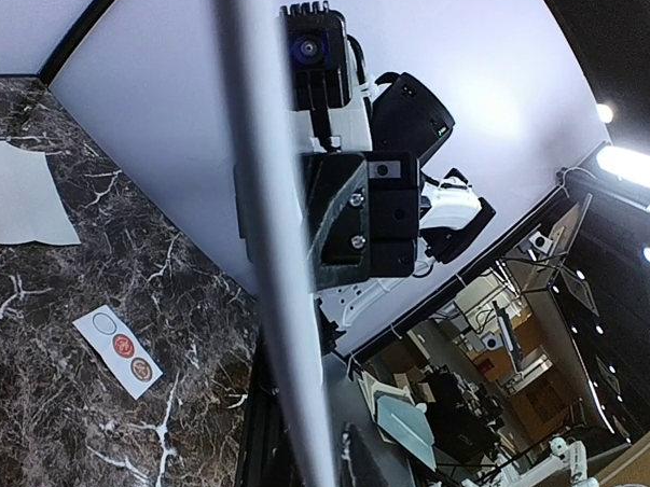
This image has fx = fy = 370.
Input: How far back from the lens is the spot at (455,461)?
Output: approx. 3.335 m
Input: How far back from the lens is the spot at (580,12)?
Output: approx. 1.712 m
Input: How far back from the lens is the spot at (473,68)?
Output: approx. 0.676 m
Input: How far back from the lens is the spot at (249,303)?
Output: approx. 0.732 m
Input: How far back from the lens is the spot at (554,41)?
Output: approx. 0.647 m
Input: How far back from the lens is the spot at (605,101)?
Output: approx. 1.972 m
